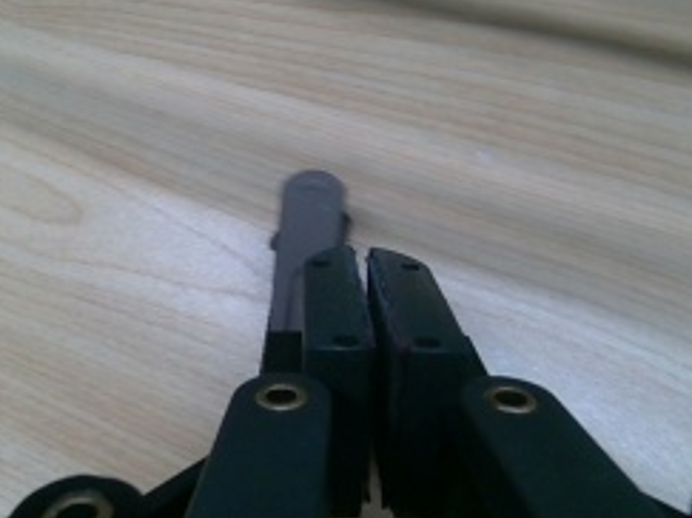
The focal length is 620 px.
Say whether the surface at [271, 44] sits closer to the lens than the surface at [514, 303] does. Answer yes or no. no
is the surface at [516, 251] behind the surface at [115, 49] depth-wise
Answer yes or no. no
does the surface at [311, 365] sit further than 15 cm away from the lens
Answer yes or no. no
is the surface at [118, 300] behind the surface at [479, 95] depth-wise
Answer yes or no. no
